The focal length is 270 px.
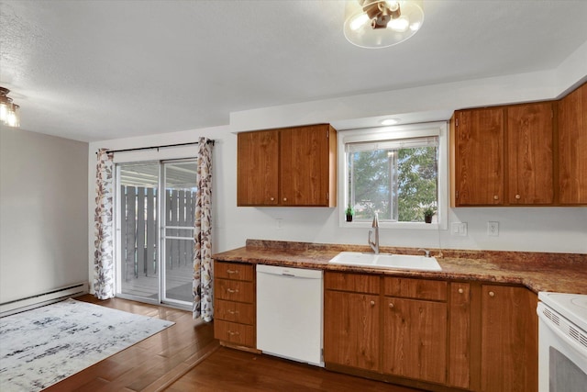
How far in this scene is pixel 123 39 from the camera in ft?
5.41

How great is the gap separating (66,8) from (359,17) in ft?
4.89

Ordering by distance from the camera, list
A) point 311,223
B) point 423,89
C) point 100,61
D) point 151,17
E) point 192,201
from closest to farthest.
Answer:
point 151,17 < point 100,61 < point 423,89 < point 311,223 < point 192,201

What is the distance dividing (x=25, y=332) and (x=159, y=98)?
2.98 meters

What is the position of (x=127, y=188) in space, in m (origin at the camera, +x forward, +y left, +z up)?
(4.34, 2.67, 0.12)

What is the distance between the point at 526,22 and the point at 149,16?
6.83ft

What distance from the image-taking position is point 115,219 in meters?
4.27

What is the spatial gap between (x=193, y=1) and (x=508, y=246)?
295 centimetres

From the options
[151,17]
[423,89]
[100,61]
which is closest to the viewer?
[151,17]

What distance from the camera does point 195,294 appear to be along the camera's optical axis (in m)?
3.34

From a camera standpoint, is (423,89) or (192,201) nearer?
(423,89)

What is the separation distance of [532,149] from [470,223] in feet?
2.48

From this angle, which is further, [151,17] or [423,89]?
[423,89]

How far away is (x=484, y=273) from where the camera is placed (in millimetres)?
1914

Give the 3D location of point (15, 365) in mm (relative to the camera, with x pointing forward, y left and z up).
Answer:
(2354, 2440, -1487)

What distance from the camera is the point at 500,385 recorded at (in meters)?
1.85

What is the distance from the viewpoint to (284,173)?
109 inches

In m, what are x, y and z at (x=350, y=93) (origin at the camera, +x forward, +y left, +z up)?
(2.48, -0.53, 0.95)

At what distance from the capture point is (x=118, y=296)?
165 inches

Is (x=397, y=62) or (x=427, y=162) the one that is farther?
(x=427, y=162)

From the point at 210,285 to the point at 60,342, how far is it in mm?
1525

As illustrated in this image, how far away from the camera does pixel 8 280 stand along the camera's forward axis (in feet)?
11.4

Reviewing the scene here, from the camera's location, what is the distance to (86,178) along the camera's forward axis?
4.41 metres
